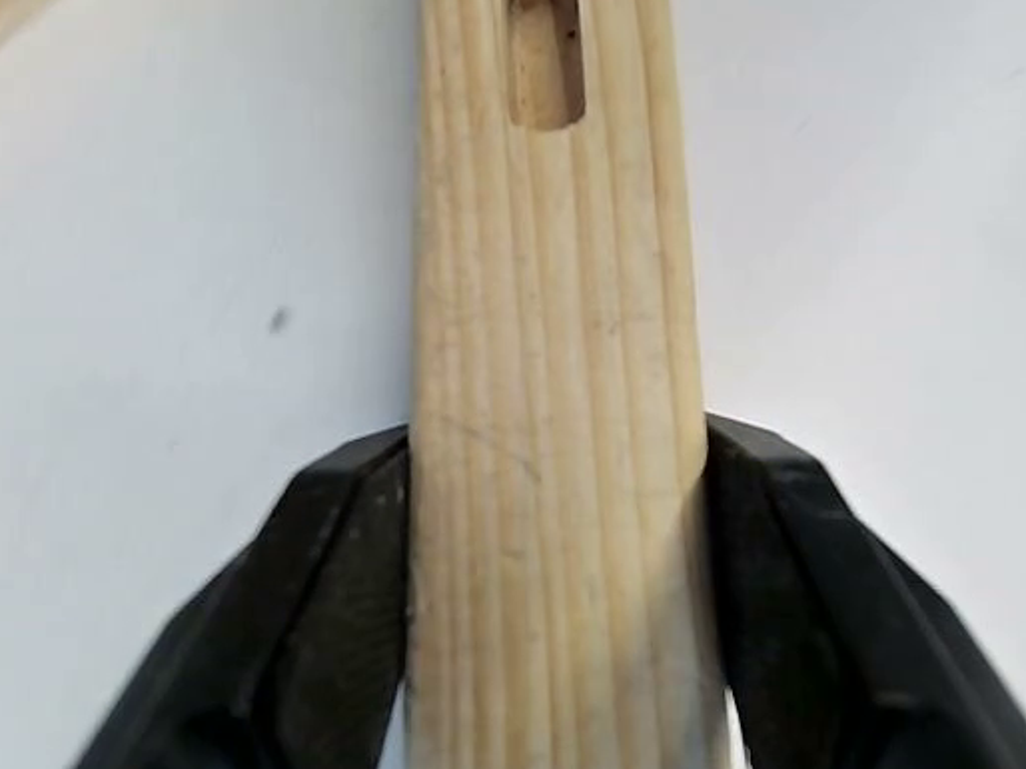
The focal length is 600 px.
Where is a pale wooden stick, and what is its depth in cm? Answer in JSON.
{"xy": [563, 662], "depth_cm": 7.7}
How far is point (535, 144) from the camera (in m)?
0.090
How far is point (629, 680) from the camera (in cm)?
7.6
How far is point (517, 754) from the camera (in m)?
0.075
